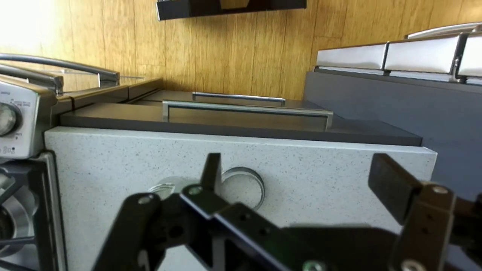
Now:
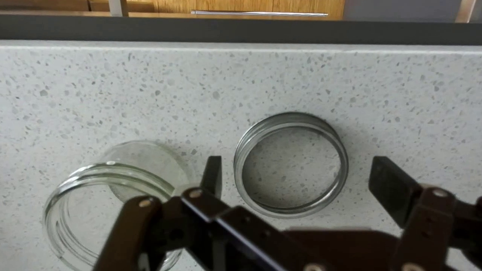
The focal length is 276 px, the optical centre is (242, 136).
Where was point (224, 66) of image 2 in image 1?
[213, 147]
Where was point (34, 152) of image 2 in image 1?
[125, 179]
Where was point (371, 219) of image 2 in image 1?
[280, 221]
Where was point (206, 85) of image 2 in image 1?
[205, 154]
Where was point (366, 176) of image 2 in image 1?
[275, 197]
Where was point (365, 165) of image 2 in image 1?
[274, 192]
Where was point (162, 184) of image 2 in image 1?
hidden
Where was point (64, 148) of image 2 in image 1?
[139, 178]
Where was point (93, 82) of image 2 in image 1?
[158, 151]
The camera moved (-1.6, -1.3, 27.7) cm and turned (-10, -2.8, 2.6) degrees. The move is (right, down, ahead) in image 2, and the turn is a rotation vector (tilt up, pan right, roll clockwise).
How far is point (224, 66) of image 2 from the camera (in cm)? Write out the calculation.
Match in image 1: (213, 147)
Lens distortion: small
Without the rotation = (213, 147) rotated by (10, 2.8, -2.6) degrees = (226, 100)
Disparity in y = 100 - 66 = 34 px
Pixels from centre = 100 - 136 = -36 px
Depth = (focal length × move down - pixels from centre × move ahead) / disparity = (276 × (-1.3) - (-36) × 27.7) / 34 = (-358.8 - (-997.2)) / 34 = 638.4 / 34 = 18.8 cm
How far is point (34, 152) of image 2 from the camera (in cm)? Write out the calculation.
Match in image 1: (125, 179)
Lens distortion: small
Without the rotation = (125, 179) rotated by (10, 2.8, -2.6) degrees = (143, 135)
Disparity in x = 143 - 34 = 109 px
Pixels from centre = 143 - 242 = -99 px
Depth = (focal length × move right - pixels from centre × move ahead) / disparity = (276 × (-1.6) - (-99) × 27.7) / 109 = (-441.6 - (-2742.3)) / 109 = 2300.7 / 109 = 21.1 cm
